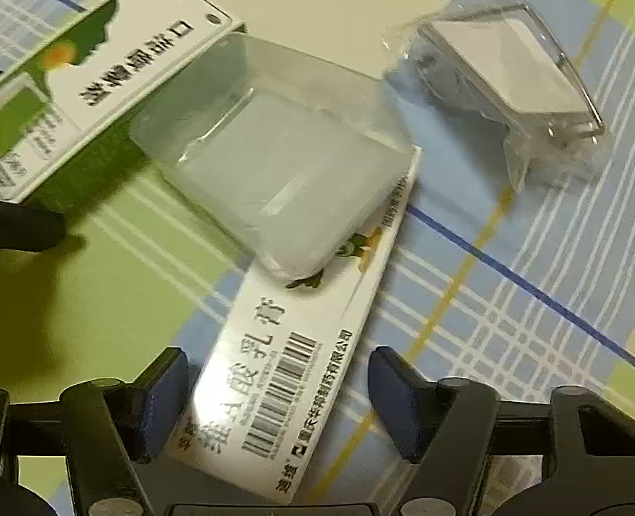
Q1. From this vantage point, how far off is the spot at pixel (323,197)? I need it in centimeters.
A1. 15.9

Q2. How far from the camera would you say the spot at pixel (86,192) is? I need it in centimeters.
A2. 18.0

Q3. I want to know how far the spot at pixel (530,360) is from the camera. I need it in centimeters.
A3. 18.3

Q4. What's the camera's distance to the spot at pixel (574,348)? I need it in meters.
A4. 0.185

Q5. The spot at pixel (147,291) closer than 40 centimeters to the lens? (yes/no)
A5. yes

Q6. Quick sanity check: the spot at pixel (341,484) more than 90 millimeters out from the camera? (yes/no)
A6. yes

